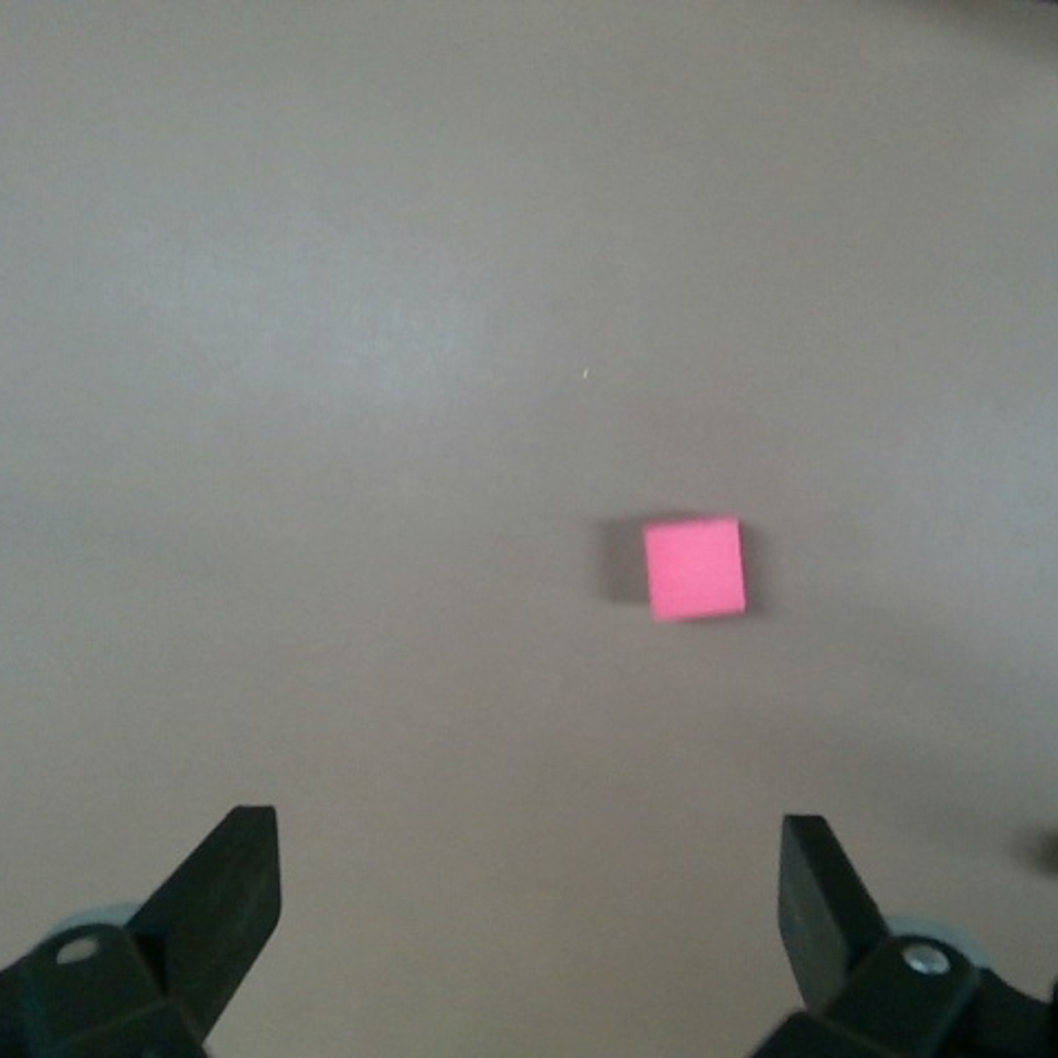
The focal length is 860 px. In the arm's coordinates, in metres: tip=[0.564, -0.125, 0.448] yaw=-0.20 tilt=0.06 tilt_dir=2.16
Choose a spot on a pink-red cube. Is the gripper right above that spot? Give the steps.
Pink-red cube: pixel (693, 556)
Where the gripper would land: (598, 596)
Offset right in the picture ≈ 0.063 m
Offset up in the picture ≈ 0.031 m
Picture right, in the arm's axes = (cos(yaw), sin(yaw)) = (cos(-0.20), sin(-0.20)) = (0.980, -0.199)
Picture up, in the arm's axes = (-sin(yaw), cos(yaw)) = (0.199, 0.980)
Move = offset right * picture right + offset up * picture up = 0.063 * (0.980, -0.199) + 0.031 * (0.199, 0.980) = (0.068, 0.018) m
New position = tip + move = (0.564, -0.125) + (0.068, 0.018) = (0.632, -0.107) m
Distance to move = sqrt(0.068^2 + 0.018^2) = 0.070 m
Lined up (within 0.02 m)? 0.070 >= 0.02, so no
